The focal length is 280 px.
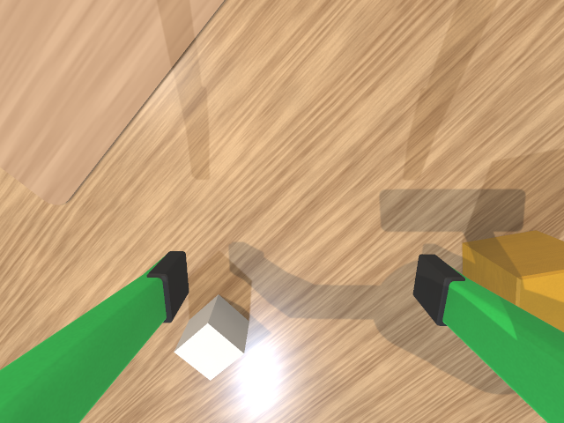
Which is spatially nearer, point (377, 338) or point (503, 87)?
point (503, 87)

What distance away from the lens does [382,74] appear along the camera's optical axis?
0.15 metres

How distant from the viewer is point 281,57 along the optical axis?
14.8 centimetres

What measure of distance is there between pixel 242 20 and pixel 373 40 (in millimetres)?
67

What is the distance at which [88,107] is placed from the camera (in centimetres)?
15.4

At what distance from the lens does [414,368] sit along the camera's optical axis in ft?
0.68

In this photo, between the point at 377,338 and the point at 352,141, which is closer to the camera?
the point at 352,141

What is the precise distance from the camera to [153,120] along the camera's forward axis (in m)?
0.16

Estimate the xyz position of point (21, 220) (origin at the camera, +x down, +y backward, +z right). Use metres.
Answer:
(0.006, -0.173, -0.158)

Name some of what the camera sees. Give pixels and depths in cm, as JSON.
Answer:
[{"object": "block", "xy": [521, 271], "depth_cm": 13.9}, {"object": "cube", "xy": [213, 337], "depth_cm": 16.3}]

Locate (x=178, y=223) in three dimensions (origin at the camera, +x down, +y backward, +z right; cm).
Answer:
(0.7, -17.4, -6.3)

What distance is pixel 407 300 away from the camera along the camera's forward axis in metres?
0.19

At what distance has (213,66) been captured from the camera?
149mm

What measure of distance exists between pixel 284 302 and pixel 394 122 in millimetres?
130

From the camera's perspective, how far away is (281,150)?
0.531ft

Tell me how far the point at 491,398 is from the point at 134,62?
326 mm

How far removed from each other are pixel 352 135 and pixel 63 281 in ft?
0.67
